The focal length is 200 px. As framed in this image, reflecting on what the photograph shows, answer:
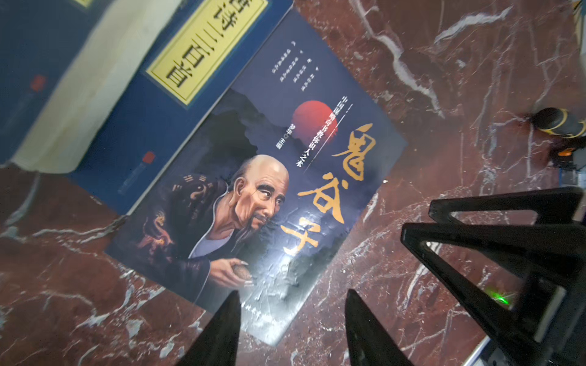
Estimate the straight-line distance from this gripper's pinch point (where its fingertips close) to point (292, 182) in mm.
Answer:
86

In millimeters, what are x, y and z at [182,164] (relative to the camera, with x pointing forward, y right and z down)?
(142, -76, -11)

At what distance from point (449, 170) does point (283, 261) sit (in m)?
0.217

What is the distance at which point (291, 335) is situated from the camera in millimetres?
201

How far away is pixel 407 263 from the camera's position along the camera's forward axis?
236 mm

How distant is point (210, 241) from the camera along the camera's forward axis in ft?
0.504

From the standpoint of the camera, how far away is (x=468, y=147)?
246 millimetres

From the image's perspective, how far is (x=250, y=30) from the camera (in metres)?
0.144

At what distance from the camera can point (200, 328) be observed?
17.4 centimetres

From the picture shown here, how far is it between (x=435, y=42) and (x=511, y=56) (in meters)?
0.130

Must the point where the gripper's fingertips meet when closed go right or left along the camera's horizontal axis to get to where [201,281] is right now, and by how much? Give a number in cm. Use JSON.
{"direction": "left", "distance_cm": 6.9}

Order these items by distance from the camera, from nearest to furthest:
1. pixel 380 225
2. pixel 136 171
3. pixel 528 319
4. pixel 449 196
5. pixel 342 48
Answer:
pixel 528 319 → pixel 136 171 → pixel 342 48 → pixel 380 225 → pixel 449 196

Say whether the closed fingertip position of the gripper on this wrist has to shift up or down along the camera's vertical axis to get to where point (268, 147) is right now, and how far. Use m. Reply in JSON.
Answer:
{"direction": "up", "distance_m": 0.076}

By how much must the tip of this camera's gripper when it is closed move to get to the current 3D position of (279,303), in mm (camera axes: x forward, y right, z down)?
(78, -11, 46)

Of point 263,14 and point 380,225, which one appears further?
point 380,225

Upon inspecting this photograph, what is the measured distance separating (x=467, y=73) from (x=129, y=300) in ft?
1.269

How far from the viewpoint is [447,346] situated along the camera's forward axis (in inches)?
10.92

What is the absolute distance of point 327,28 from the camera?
0.574 ft

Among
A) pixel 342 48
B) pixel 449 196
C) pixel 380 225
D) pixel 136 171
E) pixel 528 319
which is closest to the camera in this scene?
pixel 528 319

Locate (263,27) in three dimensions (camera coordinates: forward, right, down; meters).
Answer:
(0.147, -0.021, -0.104)

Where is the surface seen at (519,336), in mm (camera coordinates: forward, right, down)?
(96, 106, 68)

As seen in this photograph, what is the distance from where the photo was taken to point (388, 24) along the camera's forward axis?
193 millimetres

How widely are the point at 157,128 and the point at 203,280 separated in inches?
4.18

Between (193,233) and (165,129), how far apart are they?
0.230 ft

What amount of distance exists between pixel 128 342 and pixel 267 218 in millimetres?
138

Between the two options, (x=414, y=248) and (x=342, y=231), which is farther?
(x=342, y=231)

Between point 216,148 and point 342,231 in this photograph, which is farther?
point 342,231
